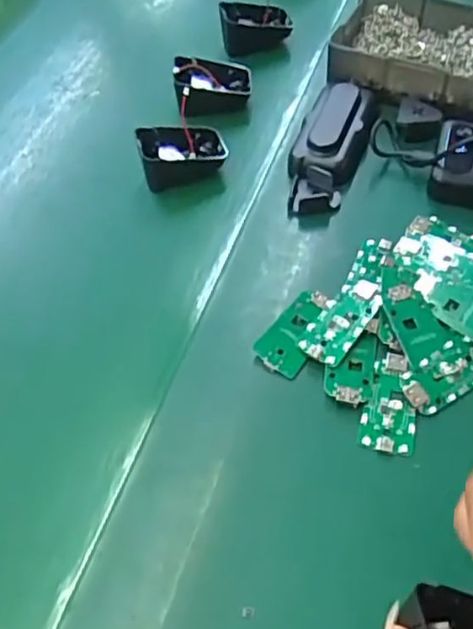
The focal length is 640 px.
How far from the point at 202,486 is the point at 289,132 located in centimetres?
31.0

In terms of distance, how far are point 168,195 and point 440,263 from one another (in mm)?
220

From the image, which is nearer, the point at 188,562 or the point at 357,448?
the point at 188,562

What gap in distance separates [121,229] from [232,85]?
17.2 centimetres

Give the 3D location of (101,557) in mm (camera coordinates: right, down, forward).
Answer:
(-71, 129, 352)

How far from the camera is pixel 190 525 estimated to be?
362mm

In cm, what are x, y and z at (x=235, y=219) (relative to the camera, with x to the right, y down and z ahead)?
(0.0, -7.5, 50.6)

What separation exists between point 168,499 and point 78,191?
0.928 feet

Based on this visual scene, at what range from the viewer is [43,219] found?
0.529 meters

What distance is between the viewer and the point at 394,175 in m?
0.509

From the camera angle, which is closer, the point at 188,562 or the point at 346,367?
the point at 188,562

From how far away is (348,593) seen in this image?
336mm

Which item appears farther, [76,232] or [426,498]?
[76,232]

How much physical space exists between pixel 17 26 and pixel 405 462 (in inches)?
28.59

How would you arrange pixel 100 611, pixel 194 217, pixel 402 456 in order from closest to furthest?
pixel 100 611 < pixel 402 456 < pixel 194 217

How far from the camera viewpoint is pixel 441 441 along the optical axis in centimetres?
37.6

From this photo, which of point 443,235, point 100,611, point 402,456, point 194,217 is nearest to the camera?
point 100,611

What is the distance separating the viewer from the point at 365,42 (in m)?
0.580

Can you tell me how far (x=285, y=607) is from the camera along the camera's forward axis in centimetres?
33.2

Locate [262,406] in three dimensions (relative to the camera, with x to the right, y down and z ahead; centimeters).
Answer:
(1.6, 5.6, 39.5)

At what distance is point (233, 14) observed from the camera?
2.004 feet

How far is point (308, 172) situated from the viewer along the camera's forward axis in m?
0.491

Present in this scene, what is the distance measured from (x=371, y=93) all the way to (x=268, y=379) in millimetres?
286
